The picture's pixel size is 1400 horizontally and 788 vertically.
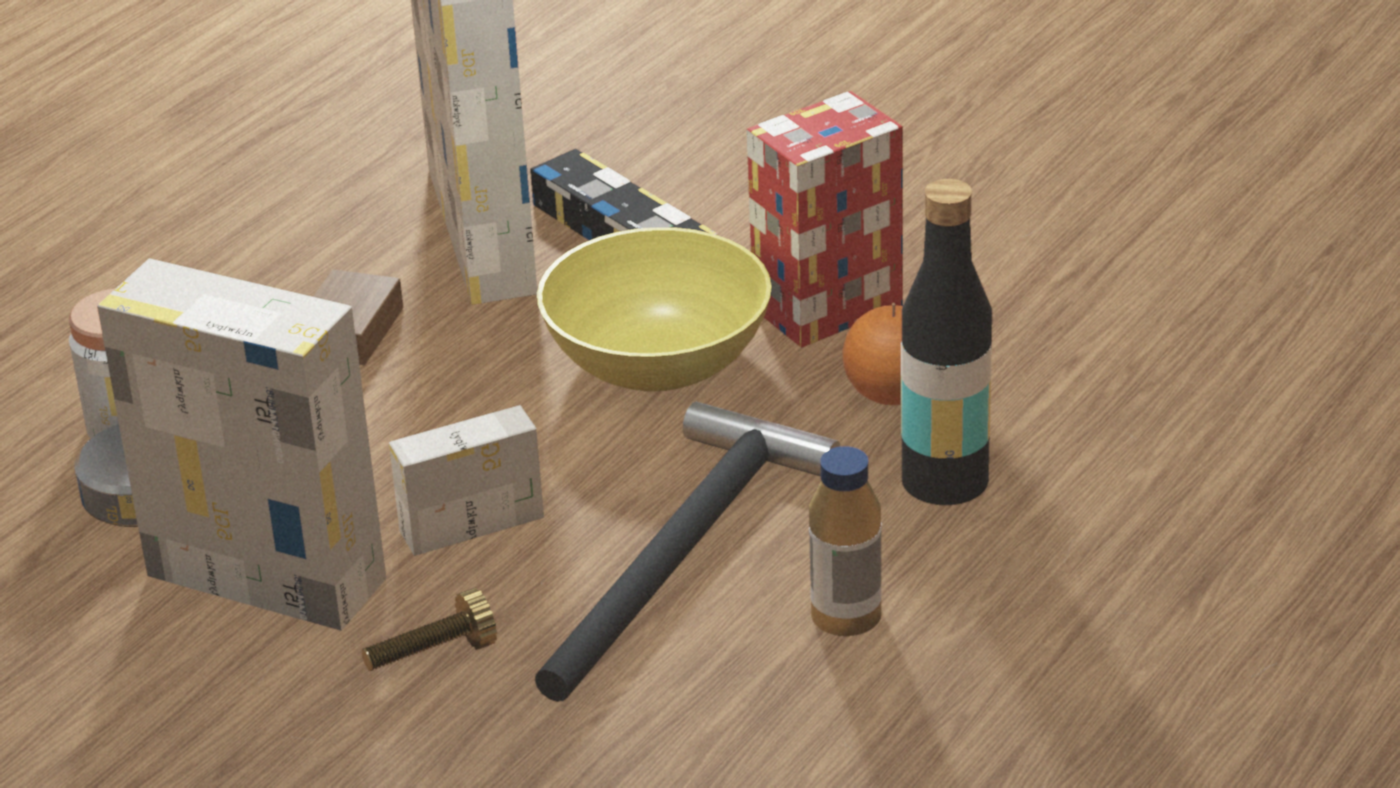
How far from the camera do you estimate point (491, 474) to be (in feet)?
6.483

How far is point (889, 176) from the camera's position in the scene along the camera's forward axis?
2136 mm

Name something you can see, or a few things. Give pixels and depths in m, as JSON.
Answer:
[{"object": "hammer", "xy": [680, 531], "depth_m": 1.958}, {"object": "bolt", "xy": [439, 632], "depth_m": 1.883}]

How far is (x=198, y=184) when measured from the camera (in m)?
2.396

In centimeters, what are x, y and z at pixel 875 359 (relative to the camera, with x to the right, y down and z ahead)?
(12.2, -2.4, 206.7)

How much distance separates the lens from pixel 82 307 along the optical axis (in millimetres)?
2067

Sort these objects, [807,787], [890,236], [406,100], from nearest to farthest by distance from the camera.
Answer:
[807,787]
[890,236]
[406,100]

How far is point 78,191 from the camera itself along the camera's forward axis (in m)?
2.394

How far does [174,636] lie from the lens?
192.7 centimetres

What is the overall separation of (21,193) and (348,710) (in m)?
0.723

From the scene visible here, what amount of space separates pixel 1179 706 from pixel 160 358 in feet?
2.201

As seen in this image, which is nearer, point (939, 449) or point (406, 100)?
point (939, 449)

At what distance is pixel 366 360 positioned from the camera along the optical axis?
2.174 metres

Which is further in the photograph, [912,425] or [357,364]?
[912,425]

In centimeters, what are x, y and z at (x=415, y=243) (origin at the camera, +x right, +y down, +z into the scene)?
(-22.2, -11.7, 230.9)

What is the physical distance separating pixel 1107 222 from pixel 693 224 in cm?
32.4

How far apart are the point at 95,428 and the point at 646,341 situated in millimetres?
402

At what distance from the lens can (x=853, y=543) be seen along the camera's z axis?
185.8 cm
